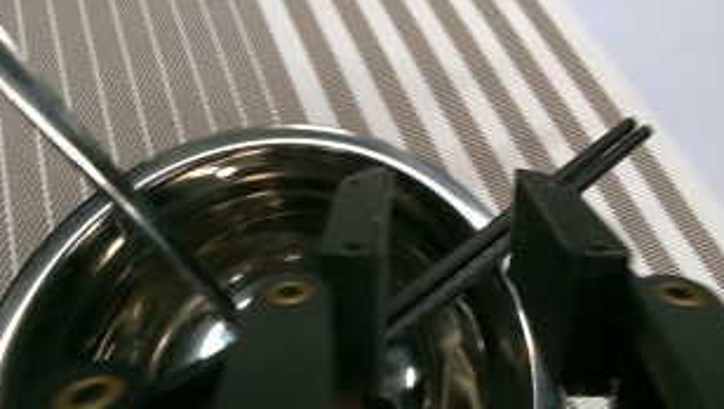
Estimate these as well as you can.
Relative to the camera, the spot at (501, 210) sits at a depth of 20.3 centimeters.
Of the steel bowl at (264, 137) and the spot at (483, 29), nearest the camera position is the steel bowl at (264, 137).
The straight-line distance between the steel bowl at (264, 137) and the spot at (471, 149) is 9.8 centimeters.
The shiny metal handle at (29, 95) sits 13.2 centimeters from the camera.
